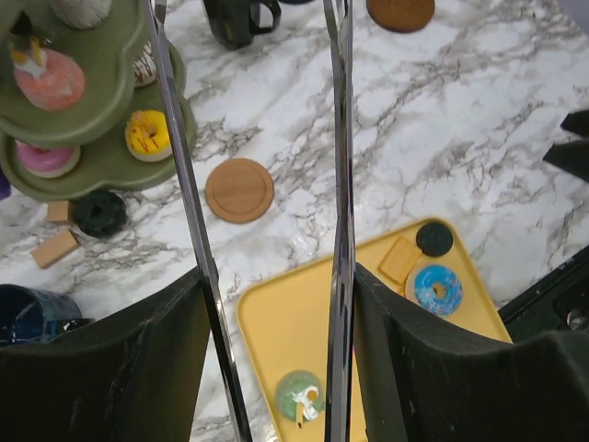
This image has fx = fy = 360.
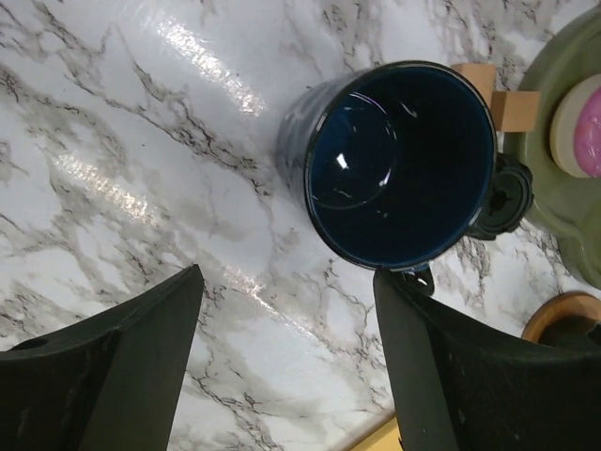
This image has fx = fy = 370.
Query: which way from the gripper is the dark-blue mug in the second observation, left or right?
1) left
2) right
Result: 2
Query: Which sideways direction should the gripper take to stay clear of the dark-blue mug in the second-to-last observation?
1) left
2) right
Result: 2
